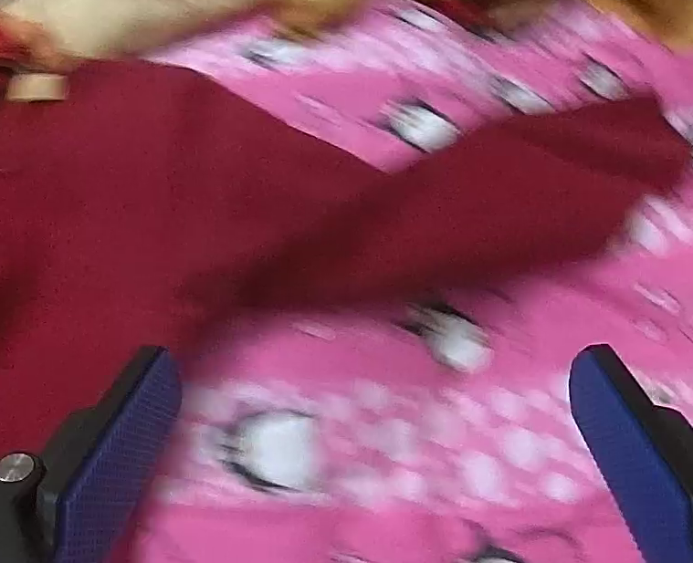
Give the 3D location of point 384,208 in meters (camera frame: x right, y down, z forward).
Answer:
(0.020, -0.038, 0.294)

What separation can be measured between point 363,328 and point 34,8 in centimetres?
38.2

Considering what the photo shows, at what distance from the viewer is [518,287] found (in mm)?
299

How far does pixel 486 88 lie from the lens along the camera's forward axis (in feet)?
1.165

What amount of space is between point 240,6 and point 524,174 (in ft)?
0.869

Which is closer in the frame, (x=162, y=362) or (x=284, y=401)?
(x=162, y=362)

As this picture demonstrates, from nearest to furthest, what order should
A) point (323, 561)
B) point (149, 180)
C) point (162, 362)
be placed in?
point (162, 362) < point (323, 561) < point (149, 180)

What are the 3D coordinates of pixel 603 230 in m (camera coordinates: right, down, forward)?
(0.144, -0.026, 0.291)

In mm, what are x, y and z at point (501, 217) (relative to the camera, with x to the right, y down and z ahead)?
(83, -33, 292)

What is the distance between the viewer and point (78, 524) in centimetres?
7.1

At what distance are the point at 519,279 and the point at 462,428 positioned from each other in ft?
0.292

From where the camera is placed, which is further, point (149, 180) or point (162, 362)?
point (149, 180)

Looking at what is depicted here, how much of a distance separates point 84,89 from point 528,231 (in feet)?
1.035

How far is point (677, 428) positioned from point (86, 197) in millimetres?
332

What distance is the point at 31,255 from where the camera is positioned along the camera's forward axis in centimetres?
30.9

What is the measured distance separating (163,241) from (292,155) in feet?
0.291

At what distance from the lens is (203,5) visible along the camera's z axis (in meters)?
0.393

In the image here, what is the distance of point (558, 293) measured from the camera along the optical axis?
29.1 centimetres

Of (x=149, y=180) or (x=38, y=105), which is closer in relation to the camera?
(x=149, y=180)

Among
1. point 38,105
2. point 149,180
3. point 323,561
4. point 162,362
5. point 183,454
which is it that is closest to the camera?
point 162,362

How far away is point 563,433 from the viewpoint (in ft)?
0.823

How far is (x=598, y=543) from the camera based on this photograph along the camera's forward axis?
0.727 feet

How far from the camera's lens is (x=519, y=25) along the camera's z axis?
0.460 m
